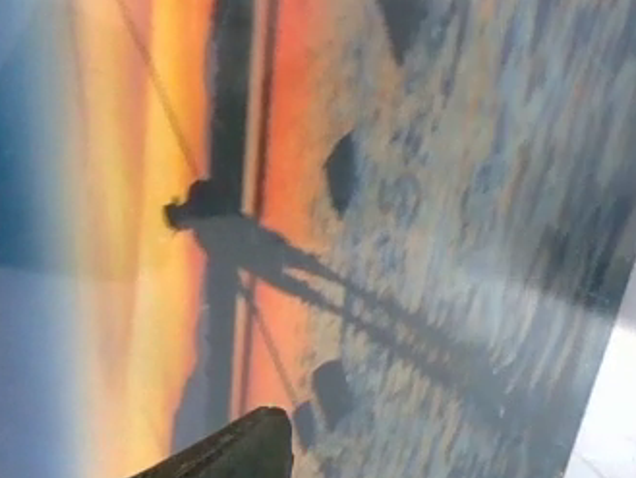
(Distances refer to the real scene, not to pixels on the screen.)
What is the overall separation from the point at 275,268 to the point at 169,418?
0.08 metres

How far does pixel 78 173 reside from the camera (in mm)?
265

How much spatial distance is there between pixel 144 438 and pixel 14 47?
12.4 centimetres

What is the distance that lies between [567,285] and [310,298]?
7.3 cm

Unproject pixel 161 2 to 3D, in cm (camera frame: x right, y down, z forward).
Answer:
(-3.5, -5.5, 21.6)

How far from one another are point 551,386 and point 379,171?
5.9 cm

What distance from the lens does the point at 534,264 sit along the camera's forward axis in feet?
0.54

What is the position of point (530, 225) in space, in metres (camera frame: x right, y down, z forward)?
(0.042, -0.003, 0.162)

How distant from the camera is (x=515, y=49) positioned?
153 mm

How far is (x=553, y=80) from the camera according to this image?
0.15 m

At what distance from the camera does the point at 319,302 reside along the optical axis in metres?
0.21

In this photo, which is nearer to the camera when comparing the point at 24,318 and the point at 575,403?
the point at 575,403

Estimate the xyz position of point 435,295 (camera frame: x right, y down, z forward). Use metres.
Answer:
(0.026, 0.012, 0.184)

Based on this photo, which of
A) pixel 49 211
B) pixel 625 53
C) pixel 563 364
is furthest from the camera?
pixel 49 211

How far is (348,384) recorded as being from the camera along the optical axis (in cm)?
21.2

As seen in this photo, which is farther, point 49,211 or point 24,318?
point 24,318

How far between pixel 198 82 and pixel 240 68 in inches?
0.62

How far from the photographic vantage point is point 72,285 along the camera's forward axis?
0.29 metres

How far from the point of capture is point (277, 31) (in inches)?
7.62

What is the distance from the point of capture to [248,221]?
0.22m

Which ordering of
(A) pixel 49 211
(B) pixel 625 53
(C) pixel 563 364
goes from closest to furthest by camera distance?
(B) pixel 625 53, (C) pixel 563 364, (A) pixel 49 211

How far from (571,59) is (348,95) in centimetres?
5.4

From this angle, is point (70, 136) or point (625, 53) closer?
point (625, 53)
